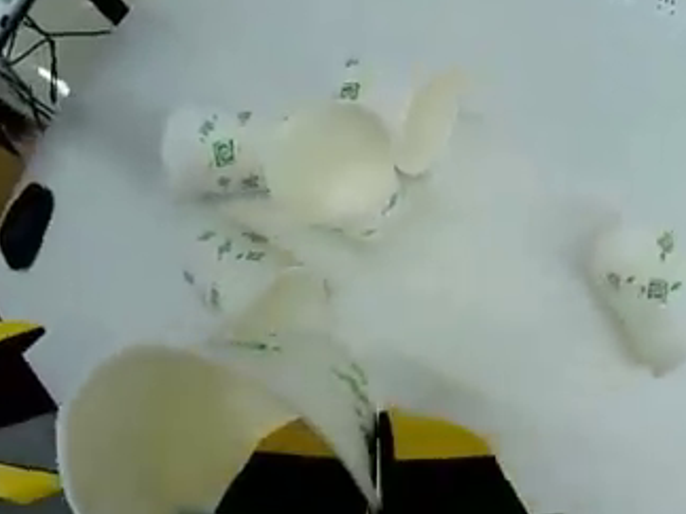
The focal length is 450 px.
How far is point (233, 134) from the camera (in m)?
0.287
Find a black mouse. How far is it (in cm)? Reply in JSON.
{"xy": [22, 231], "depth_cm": 36.8}
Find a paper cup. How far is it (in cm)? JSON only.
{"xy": [210, 147], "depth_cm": 28.7}
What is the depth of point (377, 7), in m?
0.379
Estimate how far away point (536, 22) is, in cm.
33.7
